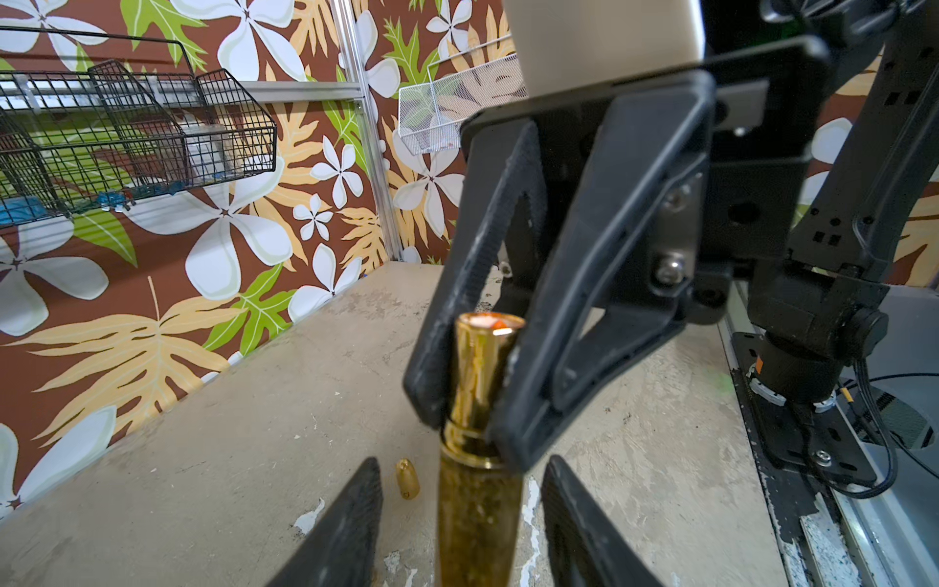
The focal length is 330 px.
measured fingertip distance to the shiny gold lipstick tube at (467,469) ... 3 cm.
